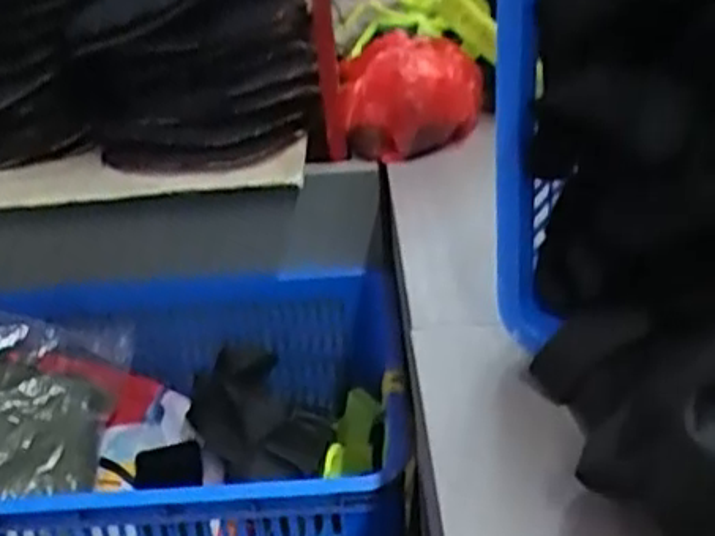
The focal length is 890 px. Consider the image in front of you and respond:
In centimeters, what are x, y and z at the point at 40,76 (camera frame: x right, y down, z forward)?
(-38.5, -23.3, 106.8)

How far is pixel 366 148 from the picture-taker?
1.059 m

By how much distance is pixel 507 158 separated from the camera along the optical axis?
0.650 metres

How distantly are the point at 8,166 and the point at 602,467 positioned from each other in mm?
883

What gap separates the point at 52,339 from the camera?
104.7cm

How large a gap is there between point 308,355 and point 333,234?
180 millimetres

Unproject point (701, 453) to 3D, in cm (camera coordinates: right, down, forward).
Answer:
(14.8, 8.0, 38.3)

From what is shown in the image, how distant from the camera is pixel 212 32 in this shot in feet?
3.499

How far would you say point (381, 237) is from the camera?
40.86 inches

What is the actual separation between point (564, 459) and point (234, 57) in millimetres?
691

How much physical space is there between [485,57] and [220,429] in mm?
575

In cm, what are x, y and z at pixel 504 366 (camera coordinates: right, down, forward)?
(11.2, 7.5, 67.7)

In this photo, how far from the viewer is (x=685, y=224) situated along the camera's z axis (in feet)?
1.823

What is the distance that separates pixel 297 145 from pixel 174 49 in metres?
0.187

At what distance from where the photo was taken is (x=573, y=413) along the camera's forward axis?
622 millimetres

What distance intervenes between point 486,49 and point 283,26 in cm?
26.6

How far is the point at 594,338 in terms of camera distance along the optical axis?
24.68 inches

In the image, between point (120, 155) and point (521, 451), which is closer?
point (521, 451)

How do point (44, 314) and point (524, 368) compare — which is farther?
point (44, 314)

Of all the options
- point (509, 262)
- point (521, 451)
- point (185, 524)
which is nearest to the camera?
point (521, 451)

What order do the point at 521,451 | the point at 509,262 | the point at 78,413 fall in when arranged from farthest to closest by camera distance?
the point at 78,413 > the point at 509,262 > the point at 521,451

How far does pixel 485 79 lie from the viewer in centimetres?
114.2

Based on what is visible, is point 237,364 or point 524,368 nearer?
point 524,368
